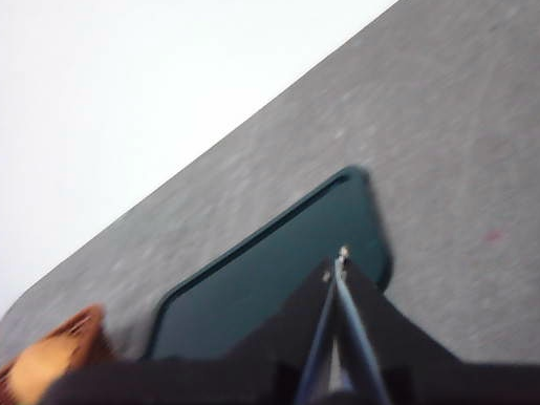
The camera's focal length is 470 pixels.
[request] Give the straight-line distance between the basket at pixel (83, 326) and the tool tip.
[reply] Estimated at 404mm.
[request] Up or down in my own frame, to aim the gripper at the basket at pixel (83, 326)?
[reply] You'd move down.
